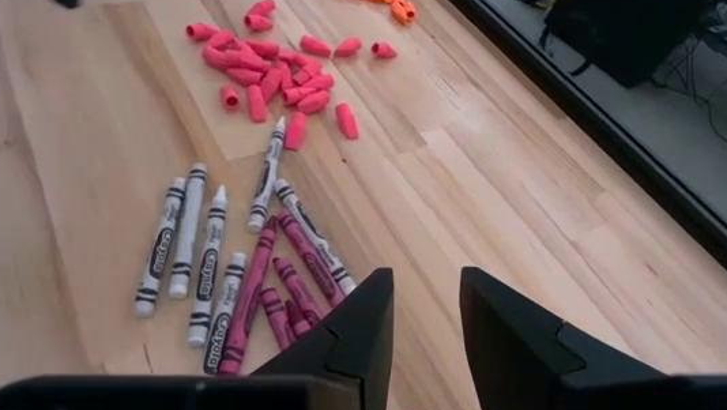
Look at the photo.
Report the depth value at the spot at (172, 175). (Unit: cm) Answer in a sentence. The camera is separated from the spot at (172, 175) by 26 cm.
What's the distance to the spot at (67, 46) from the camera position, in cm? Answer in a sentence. Relative to the camera, the spot at (67, 46) sits at a depth of 31 cm.
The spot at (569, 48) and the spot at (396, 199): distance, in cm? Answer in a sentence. The straight-line distance between the spot at (569, 48) and the spot at (396, 199) is 217 cm.
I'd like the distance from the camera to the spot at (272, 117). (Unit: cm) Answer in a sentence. The z-distance from the camera to the spot at (272, 117) is 31 cm.
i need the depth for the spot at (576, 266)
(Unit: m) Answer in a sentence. The distance between the lens and the spot at (576, 266) is 0.28 m.
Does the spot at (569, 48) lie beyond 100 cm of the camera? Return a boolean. True
